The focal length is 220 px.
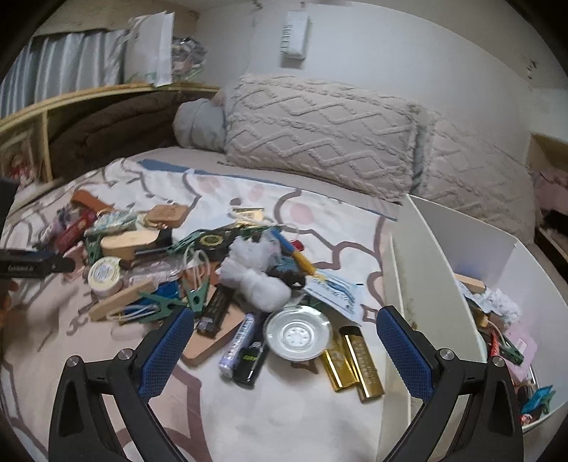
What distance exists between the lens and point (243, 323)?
0.611 feet

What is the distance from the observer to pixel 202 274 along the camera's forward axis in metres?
0.229

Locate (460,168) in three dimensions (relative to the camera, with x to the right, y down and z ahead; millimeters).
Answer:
(589, -259, 534)

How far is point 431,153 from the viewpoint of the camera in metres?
0.572

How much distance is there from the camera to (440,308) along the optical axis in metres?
0.126

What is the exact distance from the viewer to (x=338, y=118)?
23.77 inches

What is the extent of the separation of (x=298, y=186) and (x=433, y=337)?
0.546 m

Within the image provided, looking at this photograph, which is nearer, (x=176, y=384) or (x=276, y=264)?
(x=176, y=384)

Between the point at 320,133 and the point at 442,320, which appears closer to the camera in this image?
the point at 442,320

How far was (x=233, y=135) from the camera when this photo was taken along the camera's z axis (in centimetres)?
68.1

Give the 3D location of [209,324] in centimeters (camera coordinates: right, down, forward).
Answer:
(-6.7, 7.0, 17.5)

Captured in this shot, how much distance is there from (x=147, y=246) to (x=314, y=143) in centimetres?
57.0

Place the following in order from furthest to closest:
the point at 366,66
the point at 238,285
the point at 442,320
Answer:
the point at 366,66 → the point at 238,285 → the point at 442,320

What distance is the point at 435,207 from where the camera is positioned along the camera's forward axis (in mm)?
268

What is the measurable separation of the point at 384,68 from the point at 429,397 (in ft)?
4.149

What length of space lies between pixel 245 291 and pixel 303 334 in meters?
0.064

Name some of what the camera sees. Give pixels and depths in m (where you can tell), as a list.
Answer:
- wooden shelf (64,103)
- black lighter (251,363): 0.163 m
- white bin (437,270): 0.146 m
- glass dish (299,334)
- purple battery (239,341): 0.169 m

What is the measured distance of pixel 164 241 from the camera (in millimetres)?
277
